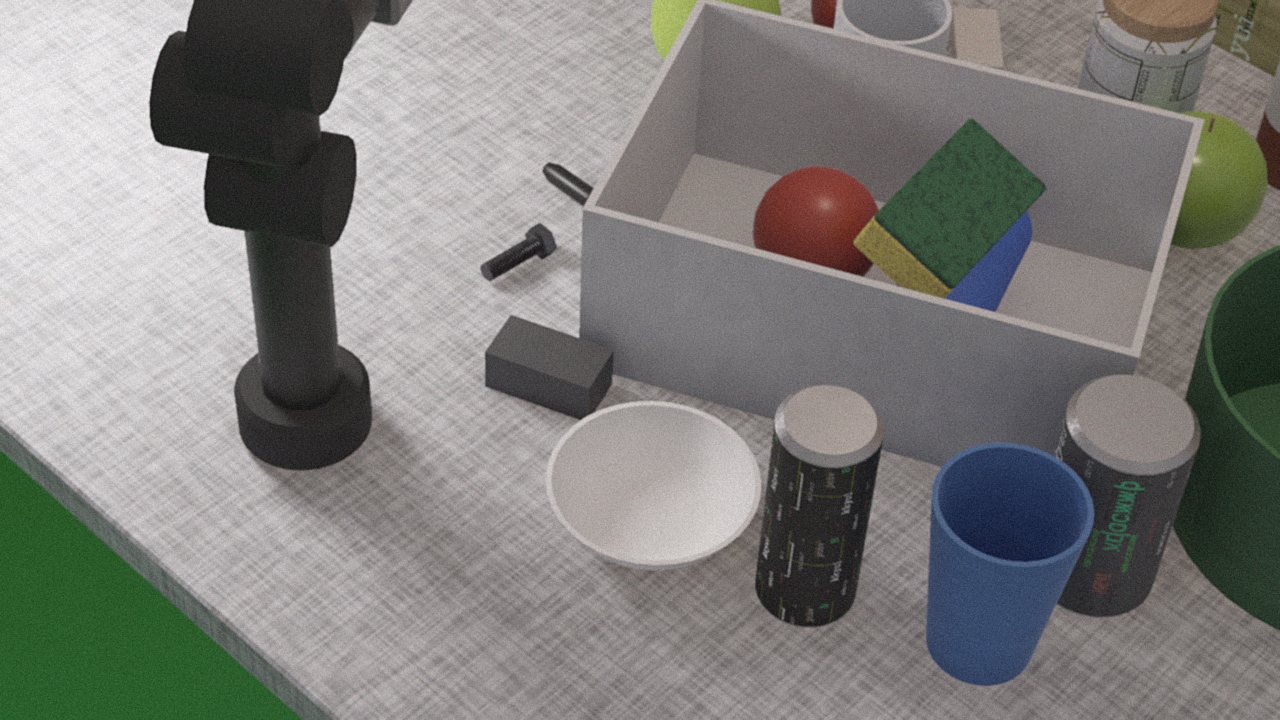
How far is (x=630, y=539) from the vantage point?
120.3 cm

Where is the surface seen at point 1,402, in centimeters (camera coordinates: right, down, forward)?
(-35.4, 2.4, 125.9)

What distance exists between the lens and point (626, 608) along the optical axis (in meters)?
1.18

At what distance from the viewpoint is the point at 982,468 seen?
112.2 cm

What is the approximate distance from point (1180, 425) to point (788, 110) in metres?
0.36

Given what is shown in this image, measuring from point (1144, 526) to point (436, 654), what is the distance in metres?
0.36

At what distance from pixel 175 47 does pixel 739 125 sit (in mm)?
429

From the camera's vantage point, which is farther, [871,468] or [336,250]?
[336,250]

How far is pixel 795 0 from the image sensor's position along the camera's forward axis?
1.54 m

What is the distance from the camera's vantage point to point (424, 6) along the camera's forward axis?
4.986ft

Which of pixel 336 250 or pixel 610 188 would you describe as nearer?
pixel 610 188

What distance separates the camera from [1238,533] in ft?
3.82

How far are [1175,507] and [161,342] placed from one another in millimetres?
570

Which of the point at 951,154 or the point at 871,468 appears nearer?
the point at 871,468

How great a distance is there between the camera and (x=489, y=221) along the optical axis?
1376mm

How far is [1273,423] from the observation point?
1.28 metres

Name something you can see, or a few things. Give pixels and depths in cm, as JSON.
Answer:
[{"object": "bowl", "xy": [653, 484], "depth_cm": 123.0}, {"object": "can", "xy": [817, 504], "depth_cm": 109.7}]

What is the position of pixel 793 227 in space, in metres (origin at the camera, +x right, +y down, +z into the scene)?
(0.087, -0.075, 1.288)
